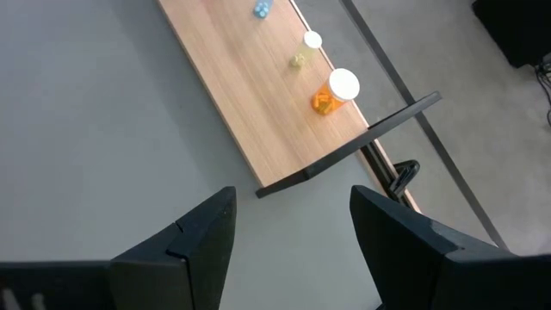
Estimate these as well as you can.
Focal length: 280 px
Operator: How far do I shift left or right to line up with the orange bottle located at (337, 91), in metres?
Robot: 0.074 m right.
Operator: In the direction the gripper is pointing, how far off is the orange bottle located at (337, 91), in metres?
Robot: 0.275 m.
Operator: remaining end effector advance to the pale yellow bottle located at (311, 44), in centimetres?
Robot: 30.6 cm.
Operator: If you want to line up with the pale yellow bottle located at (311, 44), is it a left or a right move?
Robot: Right.
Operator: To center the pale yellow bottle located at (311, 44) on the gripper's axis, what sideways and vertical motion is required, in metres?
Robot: 0.041 m right; 0.061 m up.
